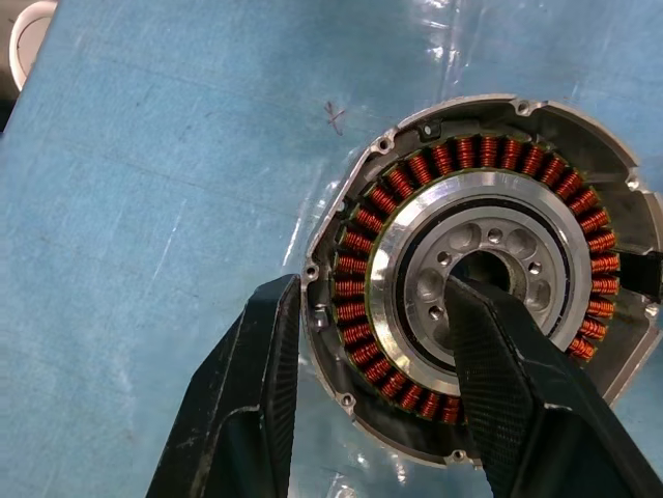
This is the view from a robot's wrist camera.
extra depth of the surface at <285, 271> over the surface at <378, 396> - 3.6 centimeters
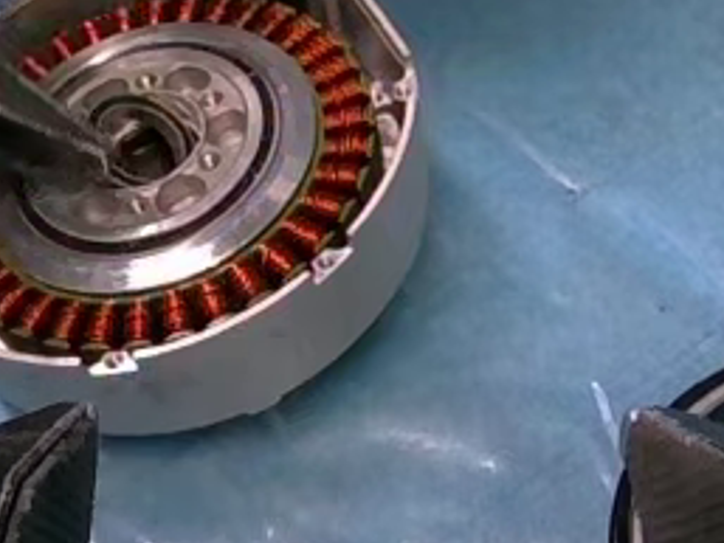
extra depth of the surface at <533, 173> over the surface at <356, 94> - 3.4 centimeters
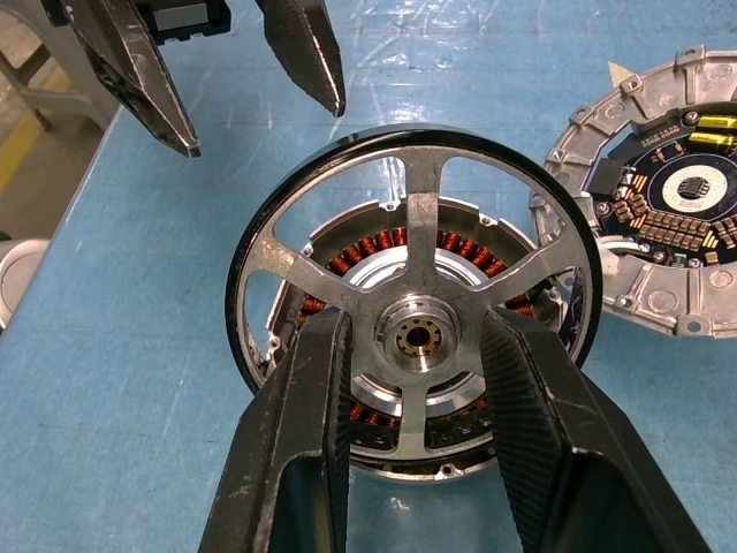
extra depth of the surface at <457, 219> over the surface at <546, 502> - 9.3 centimeters
